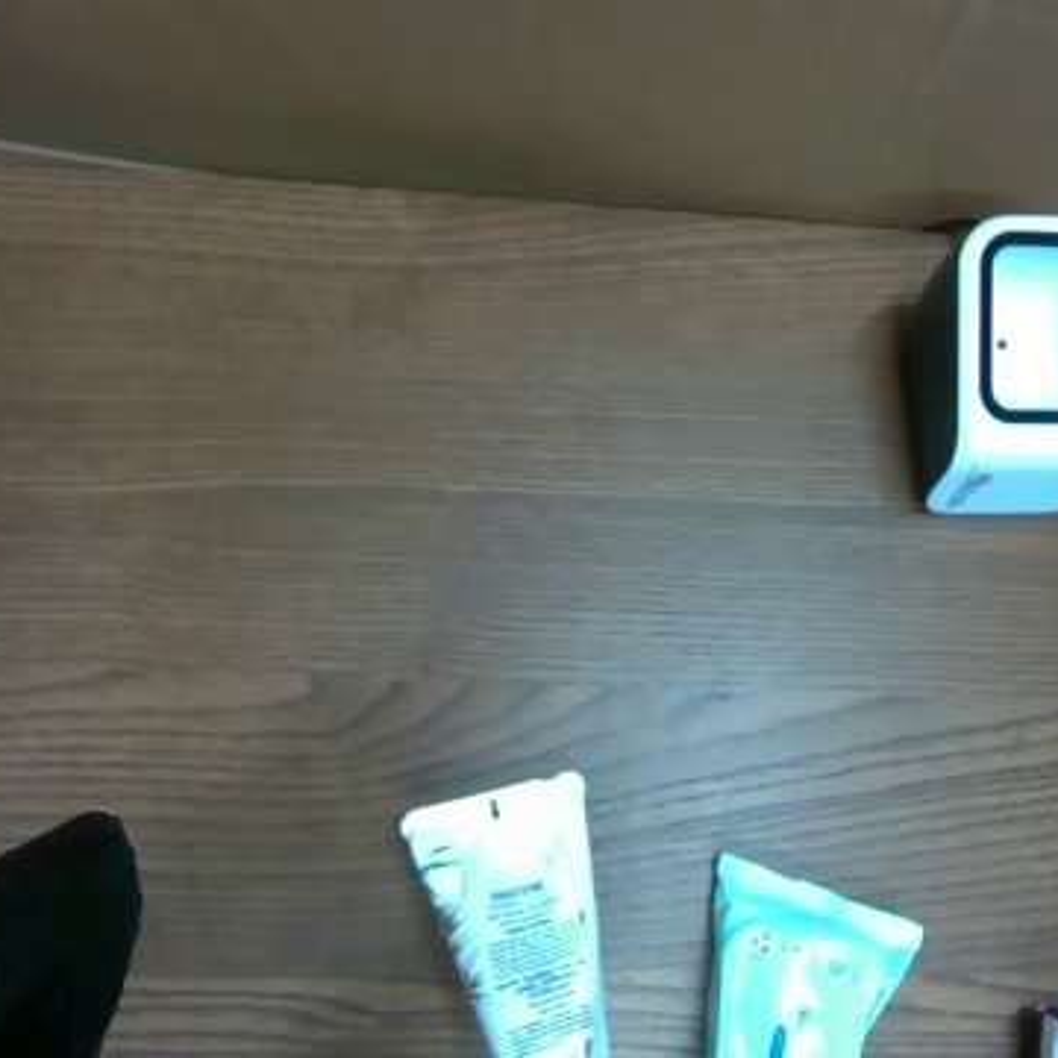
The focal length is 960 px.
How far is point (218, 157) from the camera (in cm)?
48.4
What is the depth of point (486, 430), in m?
0.46
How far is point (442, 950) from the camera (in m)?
0.39
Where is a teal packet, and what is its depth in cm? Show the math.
Location: (815, 953)
Opposite edges: (715, 956), (909, 965)
Apparent size = √((909 - 715)² + (965 - 956)²) = 194 px
Actual size ≈ 8.2 cm
Depth = focal length · actual size / apparent size = 960 · 8.2 / 194 = 40.6 cm
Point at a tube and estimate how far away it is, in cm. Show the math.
Location: (495, 841)
Opposite edges: (446, 929), (595, 914)
Apparent size = √((595 - 446)² + (929 - 914)²) = 150 px
Actual size ≈ 5.9 cm
Depth = focal length · actual size / apparent size = 960 · 5.9 / 150 = 37.8 cm
